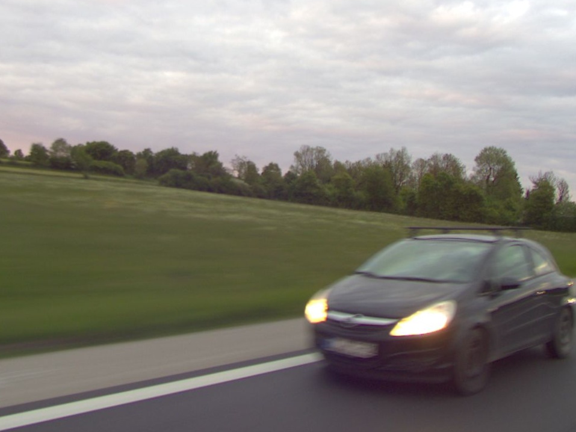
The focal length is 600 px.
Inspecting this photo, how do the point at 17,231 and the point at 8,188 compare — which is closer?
the point at 17,231

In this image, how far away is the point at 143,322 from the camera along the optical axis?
8483 millimetres

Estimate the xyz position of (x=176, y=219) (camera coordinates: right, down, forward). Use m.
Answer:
(-7.78, 0.22, 40.66)

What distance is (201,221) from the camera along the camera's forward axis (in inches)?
1593

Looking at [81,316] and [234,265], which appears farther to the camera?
[234,265]

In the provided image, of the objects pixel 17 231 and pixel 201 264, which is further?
pixel 17 231

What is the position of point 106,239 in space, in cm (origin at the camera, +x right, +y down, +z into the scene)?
(-712, 88, 2265)

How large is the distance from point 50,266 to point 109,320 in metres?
8.26

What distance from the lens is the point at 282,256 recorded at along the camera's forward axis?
24.2m

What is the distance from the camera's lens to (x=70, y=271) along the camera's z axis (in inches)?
597

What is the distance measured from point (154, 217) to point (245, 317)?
1291 inches

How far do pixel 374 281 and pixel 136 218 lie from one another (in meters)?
33.8

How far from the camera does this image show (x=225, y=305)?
32.9 feet

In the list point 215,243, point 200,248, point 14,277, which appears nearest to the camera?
point 14,277

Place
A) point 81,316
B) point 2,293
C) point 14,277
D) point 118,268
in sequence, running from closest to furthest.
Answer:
point 81,316
point 2,293
point 14,277
point 118,268

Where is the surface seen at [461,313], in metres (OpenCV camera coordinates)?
(1.58, 0.87, 5.83)

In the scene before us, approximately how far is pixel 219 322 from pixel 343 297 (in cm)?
347

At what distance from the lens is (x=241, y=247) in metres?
27.0

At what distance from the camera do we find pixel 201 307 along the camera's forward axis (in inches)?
380

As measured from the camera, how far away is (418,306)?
19.7 ft

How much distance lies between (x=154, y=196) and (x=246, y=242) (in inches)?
1712

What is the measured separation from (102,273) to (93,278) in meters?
0.76

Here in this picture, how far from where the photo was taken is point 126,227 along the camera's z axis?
31.7 meters
